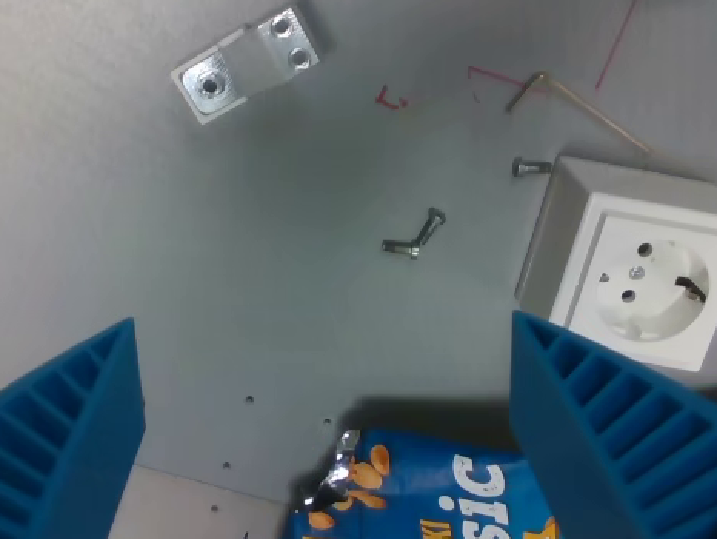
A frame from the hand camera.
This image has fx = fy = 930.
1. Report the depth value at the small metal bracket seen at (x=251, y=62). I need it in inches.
~13.3 in
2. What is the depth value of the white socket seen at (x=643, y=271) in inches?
~14.0 in
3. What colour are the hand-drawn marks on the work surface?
red
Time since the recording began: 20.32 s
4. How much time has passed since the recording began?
20.32 s
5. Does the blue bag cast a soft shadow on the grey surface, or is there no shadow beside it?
a soft shadow
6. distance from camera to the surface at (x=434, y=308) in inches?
~15.7 in
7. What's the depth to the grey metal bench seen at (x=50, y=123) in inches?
~14.1 in
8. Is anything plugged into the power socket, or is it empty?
empty, nothing plugged in
